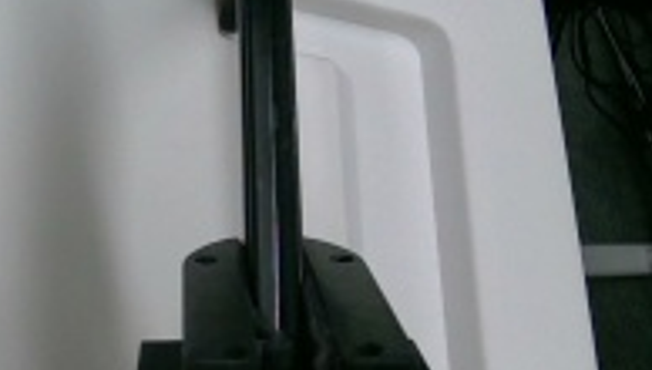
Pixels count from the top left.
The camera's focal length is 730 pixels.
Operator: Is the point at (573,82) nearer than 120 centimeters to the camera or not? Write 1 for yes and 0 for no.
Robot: 0
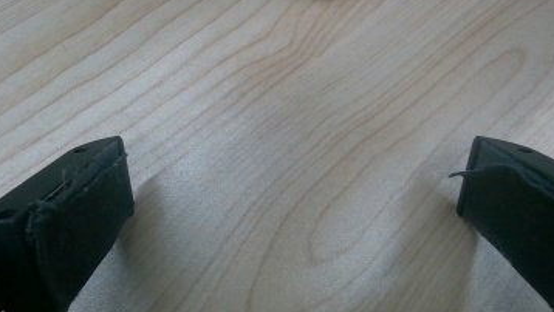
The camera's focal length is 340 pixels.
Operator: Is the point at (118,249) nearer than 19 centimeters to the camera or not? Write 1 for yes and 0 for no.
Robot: 1
